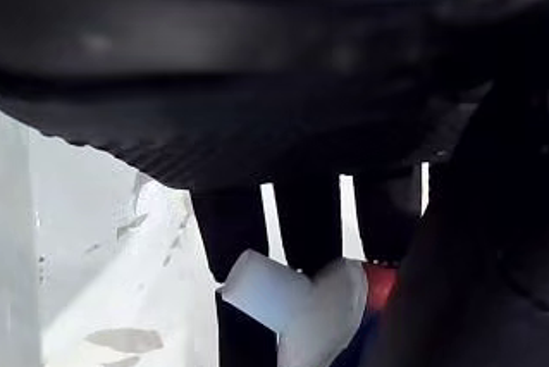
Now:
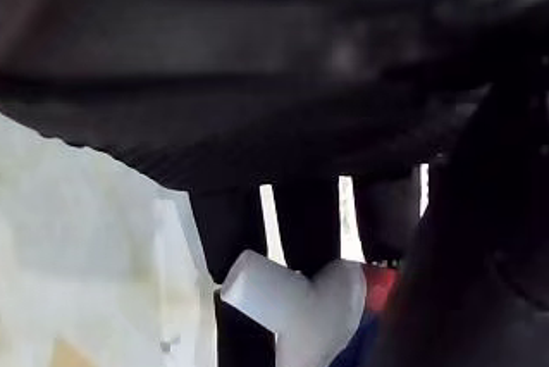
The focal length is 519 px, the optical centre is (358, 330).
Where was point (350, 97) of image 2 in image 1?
on the gripper
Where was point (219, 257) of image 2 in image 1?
on the gripper
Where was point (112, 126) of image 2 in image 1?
on the gripper
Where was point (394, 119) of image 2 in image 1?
on the gripper
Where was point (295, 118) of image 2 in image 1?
on the gripper
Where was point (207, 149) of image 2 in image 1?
on the gripper
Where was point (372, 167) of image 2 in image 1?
on the gripper
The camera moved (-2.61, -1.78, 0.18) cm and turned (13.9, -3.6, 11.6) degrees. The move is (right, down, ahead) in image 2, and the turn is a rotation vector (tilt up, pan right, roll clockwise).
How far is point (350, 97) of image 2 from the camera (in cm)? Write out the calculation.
Match in image 1: it moves with the camera, so can't triangulate
Depth ≈ 6.1 cm
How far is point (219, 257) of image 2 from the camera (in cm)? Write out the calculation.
Match in image 1: it moves with the camera, so can't triangulate
Depth ≈ 12.9 cm
